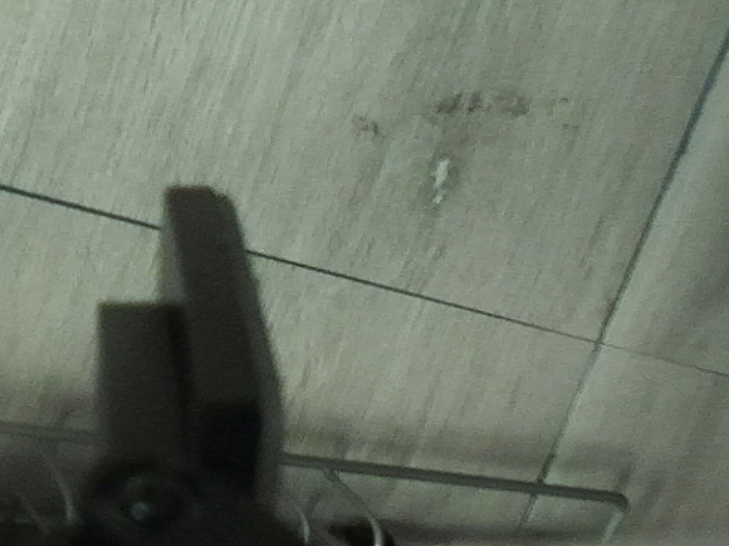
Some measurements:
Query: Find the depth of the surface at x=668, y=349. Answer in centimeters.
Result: About 54.6 centimeters.
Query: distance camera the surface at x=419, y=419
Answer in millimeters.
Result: About 497 millimeters.
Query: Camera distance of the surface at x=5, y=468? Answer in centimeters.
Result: About 42.0 centimeters.
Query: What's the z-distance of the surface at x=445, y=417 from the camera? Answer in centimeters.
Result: About 50.3 centimeters.
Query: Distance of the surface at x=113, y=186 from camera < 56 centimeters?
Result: Yes.
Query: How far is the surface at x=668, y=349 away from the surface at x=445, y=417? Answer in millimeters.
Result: About 96 millimeters.
